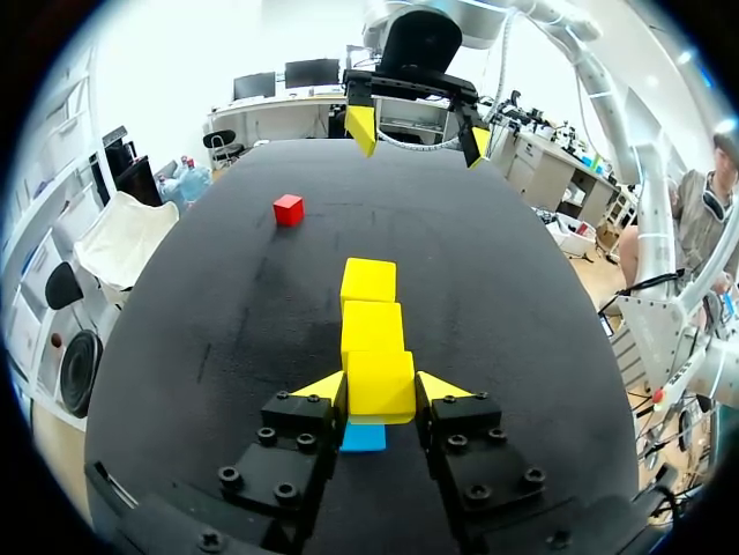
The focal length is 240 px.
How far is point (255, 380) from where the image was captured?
17.5 centimetres

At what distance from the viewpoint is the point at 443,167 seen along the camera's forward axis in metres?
0.512

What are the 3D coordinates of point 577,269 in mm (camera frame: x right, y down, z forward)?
(1717, -113, 1606)

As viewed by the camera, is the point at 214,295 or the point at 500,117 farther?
the point at 500,117

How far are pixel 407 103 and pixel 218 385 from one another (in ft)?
9.803

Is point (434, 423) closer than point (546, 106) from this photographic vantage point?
Yes

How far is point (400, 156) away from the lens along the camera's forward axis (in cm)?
52.4

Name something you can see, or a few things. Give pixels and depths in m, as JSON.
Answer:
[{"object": "blue cube", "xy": [364, 436], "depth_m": 0.133}]

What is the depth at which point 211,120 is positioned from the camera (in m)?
1.726

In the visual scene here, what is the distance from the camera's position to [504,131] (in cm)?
177.4

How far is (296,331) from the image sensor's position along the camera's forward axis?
212 millimetres

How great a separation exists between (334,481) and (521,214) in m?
0.505

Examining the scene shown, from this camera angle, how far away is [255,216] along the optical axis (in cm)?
32.2

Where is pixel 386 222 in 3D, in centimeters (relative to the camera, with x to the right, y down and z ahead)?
(0.8, -8.5, 33.5)

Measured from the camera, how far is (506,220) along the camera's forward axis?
385 millimetres

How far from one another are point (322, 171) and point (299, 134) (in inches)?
115.20

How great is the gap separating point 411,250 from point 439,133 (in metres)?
2.629

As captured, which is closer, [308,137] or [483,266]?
[483,266]
